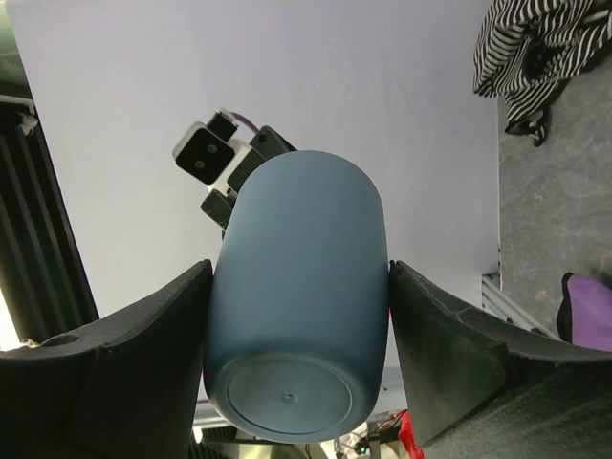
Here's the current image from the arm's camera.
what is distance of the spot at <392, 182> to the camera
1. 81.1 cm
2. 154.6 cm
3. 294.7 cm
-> 1. 81.1 cm
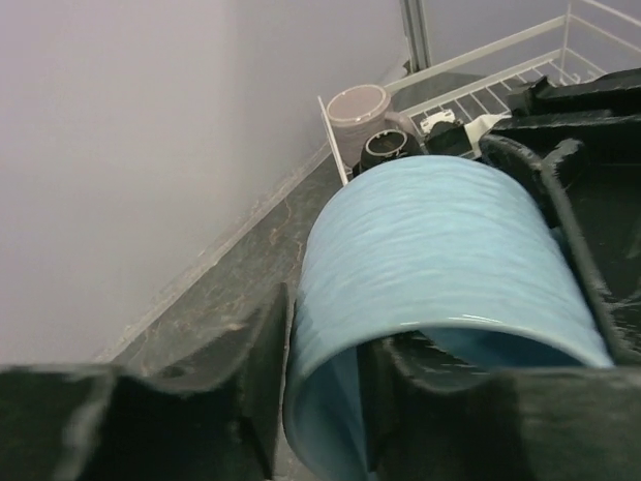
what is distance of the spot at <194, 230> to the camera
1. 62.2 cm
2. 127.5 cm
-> 1. 62.2 cm
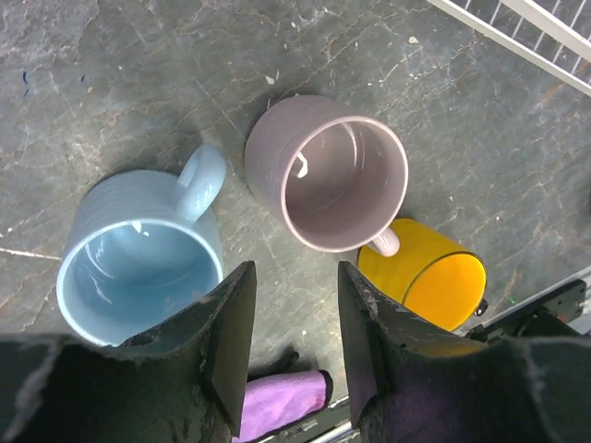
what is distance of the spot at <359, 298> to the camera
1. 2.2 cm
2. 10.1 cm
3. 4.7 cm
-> 2. 10.1 cm
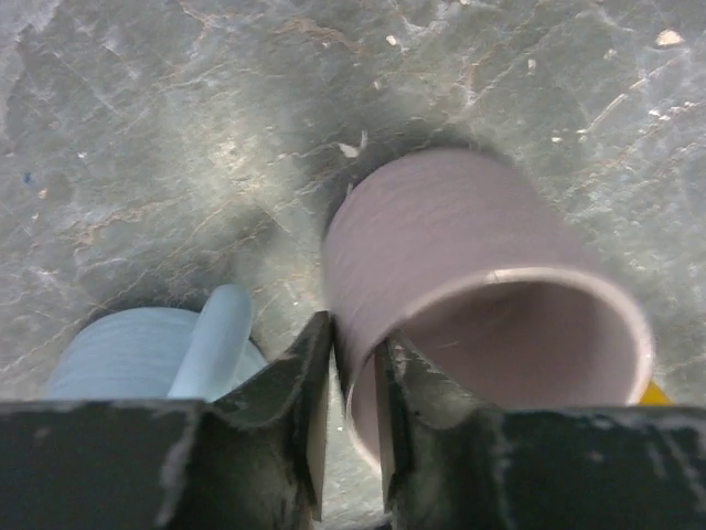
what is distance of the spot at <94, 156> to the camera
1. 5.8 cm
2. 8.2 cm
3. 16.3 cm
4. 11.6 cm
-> 3. 16.3 cm
